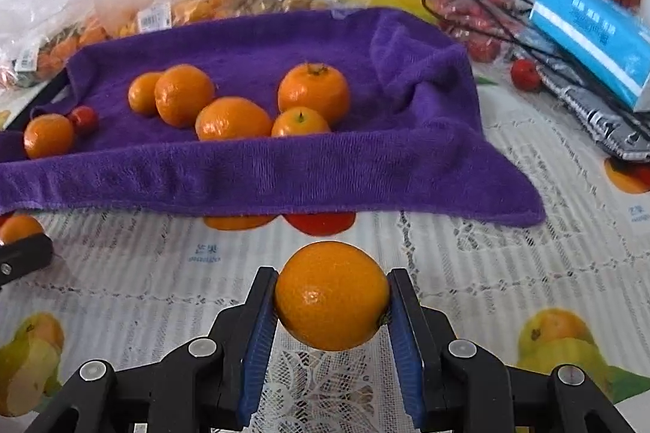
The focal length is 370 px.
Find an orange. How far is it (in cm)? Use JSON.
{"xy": [330, 289], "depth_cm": 9.9}
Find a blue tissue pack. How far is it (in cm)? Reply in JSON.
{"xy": [599, 32], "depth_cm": 23.7}
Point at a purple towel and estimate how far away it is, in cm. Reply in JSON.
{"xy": [410, 146], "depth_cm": 16.8}
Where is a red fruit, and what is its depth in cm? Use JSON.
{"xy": [523, 70], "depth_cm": 26.6}
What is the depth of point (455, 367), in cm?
6.9
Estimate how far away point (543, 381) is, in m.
0.066
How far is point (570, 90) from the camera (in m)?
0.242
